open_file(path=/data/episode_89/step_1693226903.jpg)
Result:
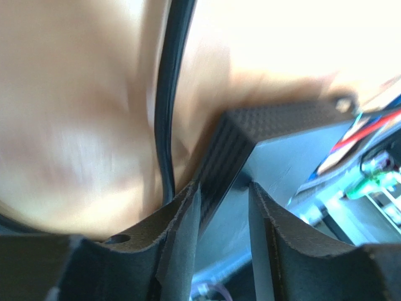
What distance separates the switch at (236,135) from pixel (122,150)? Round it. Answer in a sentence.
I get 5cm.
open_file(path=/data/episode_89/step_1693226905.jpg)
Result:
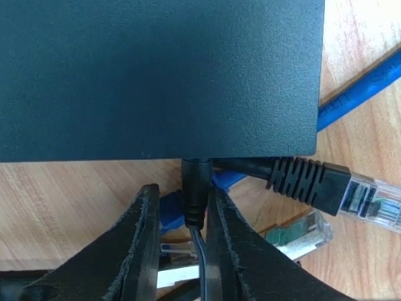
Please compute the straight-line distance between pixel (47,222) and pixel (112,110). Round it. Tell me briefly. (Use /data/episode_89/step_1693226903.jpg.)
~7cm
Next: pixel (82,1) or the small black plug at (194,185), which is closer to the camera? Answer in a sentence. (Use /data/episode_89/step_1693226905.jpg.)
Pixel (82,1) is closer to the camera.
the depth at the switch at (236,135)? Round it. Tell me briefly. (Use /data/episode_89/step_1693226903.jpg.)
Roughly 13cm from the viewpoint.
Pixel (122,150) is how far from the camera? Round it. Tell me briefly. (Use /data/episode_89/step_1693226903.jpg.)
Roughly 12cm from the viewpoint.
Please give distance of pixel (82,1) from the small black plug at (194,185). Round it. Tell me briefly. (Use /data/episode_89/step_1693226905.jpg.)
About 6cm, straight-line.
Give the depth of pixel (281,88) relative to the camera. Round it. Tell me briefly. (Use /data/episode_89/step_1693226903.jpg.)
Somewhere near 15cm.
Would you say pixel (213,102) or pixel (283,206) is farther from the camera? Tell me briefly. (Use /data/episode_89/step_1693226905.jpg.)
Pixel (283,206), by depth.
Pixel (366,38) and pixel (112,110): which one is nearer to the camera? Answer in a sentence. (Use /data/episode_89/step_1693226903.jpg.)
The nearer one is pixel (112,110).
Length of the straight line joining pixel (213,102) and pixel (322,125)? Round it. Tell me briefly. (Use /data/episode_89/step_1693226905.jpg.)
Around 4cm.
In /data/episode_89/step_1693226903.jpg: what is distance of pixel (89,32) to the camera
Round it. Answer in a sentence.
The depth is 8cm.
